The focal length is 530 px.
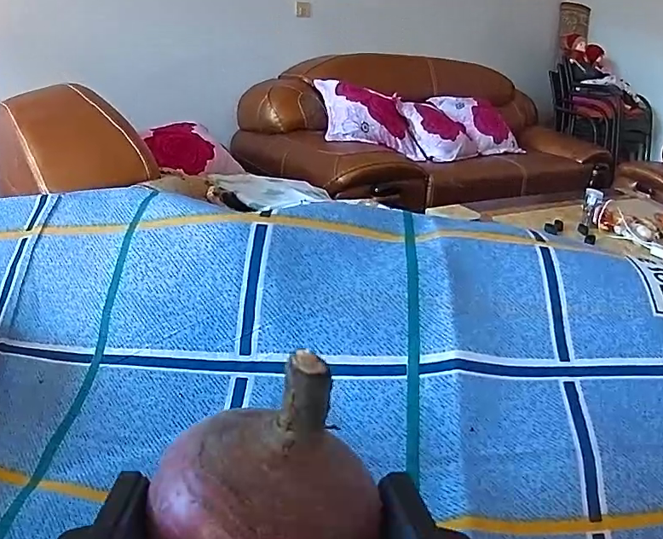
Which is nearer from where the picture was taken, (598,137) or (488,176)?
(488,176)

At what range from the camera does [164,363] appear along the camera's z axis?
0.797ft

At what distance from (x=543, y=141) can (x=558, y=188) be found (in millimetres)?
459

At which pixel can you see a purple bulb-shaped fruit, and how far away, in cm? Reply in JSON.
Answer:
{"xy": [265, 520], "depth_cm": 8.5}

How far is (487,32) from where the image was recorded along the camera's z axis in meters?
3.330

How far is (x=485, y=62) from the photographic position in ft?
11.192

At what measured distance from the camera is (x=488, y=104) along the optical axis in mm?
2892

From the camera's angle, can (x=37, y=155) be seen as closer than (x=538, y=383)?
No

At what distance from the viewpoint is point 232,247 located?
26.4 centimetres

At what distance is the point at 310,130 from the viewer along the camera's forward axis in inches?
93.70

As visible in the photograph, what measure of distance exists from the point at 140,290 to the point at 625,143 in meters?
3.823

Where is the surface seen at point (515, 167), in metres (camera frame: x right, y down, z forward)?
(0.939, -0.536, 2.532)

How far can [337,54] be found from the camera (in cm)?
281.2

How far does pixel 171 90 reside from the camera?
7.856ft

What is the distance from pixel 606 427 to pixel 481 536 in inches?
3.32

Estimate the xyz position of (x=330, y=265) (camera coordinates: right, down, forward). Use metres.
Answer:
(-0.001, -0.002, 0.262)

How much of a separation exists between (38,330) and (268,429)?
0.217 metres

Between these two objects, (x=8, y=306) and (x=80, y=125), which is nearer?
(x=8, y=306)
